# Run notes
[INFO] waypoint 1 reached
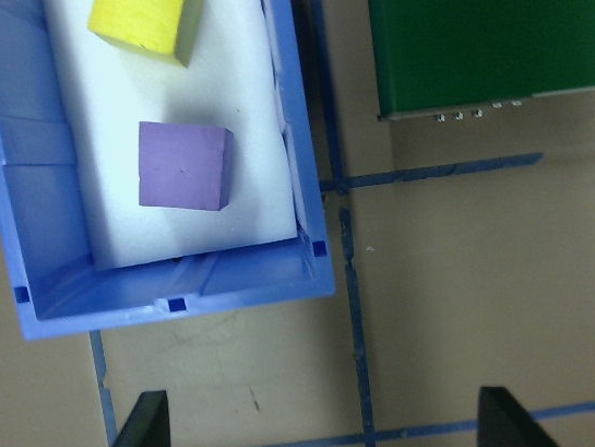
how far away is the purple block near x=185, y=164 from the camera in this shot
0.357 m, roughly.
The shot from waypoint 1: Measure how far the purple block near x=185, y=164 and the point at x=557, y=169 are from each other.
0.330 m
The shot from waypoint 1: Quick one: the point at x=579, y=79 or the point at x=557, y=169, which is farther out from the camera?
The point at x=557, y=169 is deeper.
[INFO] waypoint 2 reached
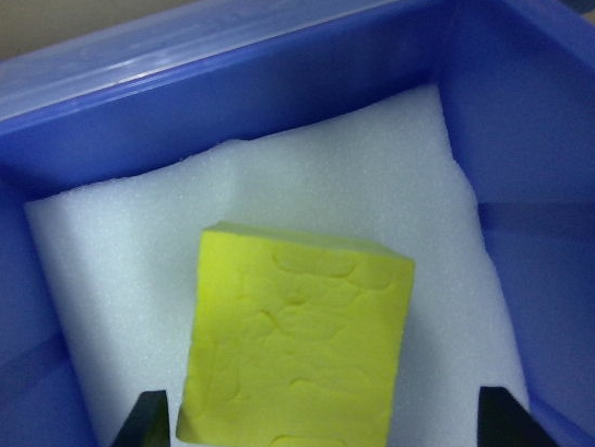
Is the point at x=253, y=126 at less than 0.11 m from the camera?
No
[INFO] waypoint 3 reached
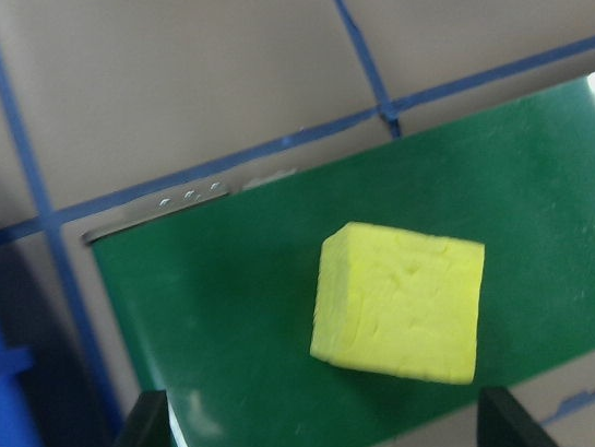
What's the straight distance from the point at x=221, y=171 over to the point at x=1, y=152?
Approximately 0.154 m.
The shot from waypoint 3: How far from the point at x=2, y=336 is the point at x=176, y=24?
About 0.250 m apart.
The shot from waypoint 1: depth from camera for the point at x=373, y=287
Its depth is about 0.468 m.
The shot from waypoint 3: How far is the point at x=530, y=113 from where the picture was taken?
Somewhere near 0.304 m.
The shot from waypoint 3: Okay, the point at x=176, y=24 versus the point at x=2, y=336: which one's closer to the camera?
The point at x=2, y=336 is in front.
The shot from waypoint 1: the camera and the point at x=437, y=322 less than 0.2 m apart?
No
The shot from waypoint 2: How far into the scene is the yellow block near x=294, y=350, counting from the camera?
It's about 0.141 m away.
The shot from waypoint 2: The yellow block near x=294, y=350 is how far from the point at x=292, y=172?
Roughly 0.082 m.
